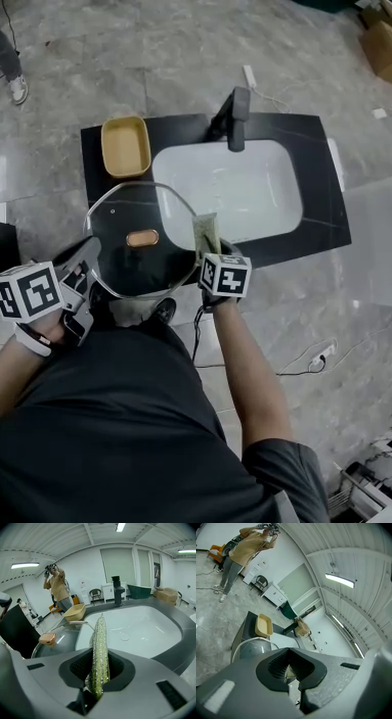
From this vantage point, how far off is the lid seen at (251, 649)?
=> 0.22 m.
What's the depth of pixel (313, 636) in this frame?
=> 4.96 m.
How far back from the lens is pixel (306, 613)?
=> 4.81 m.
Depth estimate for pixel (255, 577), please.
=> 1.80 m.
